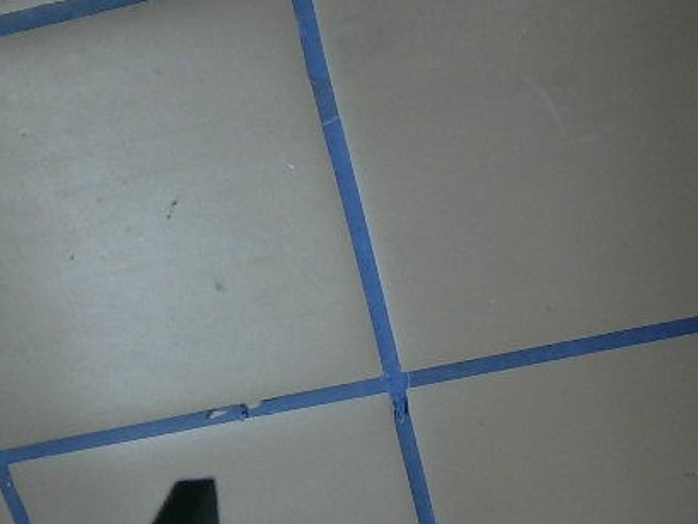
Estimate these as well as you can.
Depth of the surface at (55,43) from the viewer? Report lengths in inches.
16.1
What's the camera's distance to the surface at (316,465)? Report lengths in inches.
19.2
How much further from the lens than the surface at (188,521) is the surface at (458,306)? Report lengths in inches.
12.2
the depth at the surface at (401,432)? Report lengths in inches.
18.7
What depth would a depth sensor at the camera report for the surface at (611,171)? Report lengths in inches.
16.1
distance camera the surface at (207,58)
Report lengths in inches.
16.0
